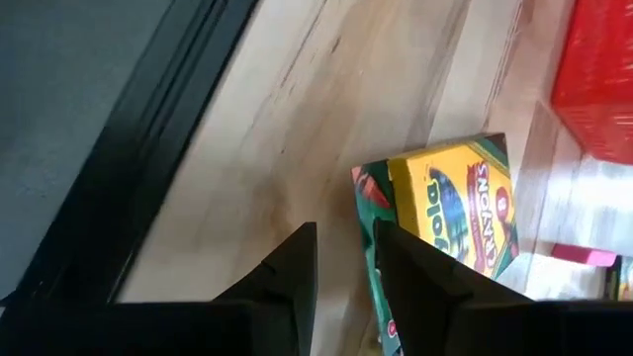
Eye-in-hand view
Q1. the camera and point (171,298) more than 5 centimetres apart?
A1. Yes

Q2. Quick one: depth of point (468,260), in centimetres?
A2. Roughly 13.6 centimetres.

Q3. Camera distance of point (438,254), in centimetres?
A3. Around 7.9 centimetres.

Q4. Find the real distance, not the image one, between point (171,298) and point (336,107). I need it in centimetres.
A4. They're about 8.5 centimetres apart.

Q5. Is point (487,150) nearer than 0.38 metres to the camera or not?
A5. Yes

